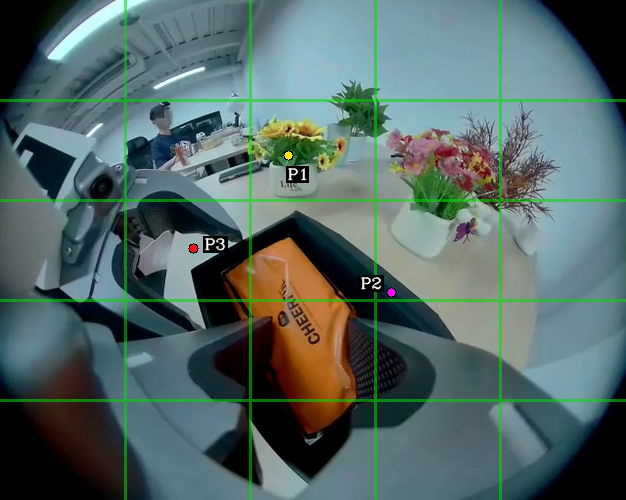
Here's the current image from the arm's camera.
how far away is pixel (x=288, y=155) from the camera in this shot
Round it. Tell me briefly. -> The depth at pixel (x=288, y=155) is 0.28 m.
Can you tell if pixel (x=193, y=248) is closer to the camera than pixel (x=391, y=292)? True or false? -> false
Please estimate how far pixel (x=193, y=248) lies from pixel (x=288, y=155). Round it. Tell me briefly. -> As the crow flies, pixel (x=193, y=248) to pixel (x=288, y=155) is 0.28 m.
